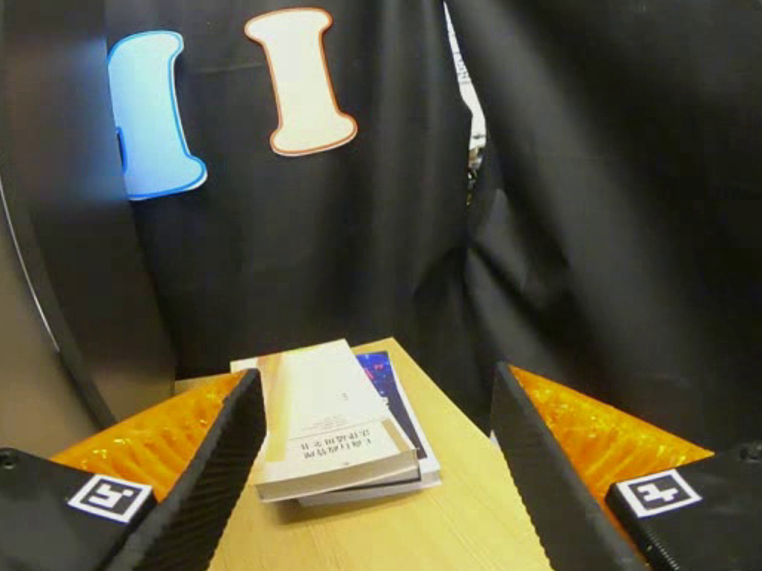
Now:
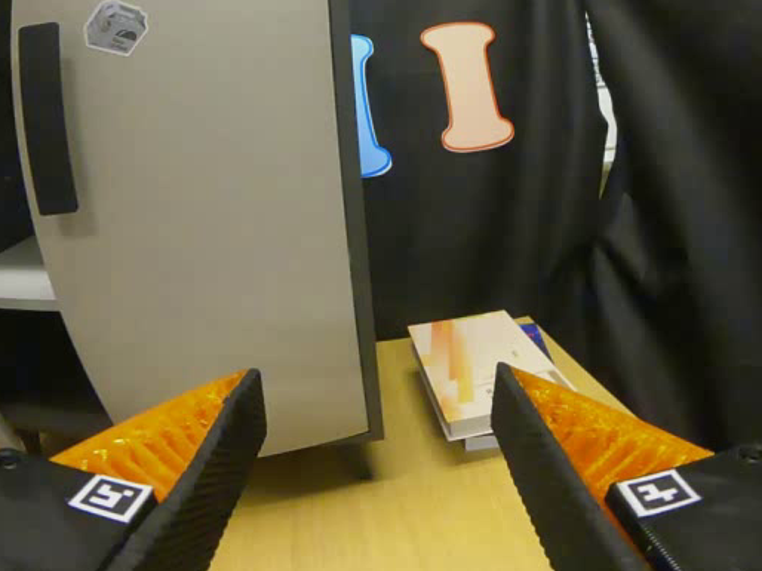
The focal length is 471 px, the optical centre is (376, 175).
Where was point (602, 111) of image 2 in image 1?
[465, 100]
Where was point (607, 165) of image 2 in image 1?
[474, 160]
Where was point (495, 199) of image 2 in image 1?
[343, 207]
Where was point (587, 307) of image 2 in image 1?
[468, 323]
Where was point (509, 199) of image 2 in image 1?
[360, 206]
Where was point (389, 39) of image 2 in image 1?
[206, 33]
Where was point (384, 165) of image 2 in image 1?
[198, 176]
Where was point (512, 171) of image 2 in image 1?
[361, 174]
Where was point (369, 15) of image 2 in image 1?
[185, 8]
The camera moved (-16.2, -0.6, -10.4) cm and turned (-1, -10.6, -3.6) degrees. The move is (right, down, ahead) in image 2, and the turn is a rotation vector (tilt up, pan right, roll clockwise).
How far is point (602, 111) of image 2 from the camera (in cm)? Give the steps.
In image 1: (465, 100)
Lens distortion: too large to triangulate
Depth ≈ 101.2 cm
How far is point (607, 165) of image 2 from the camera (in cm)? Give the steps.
In image 1: (474, 160)
Lens distortion: too large to triangulate
Depth ≈ 104.9 cm
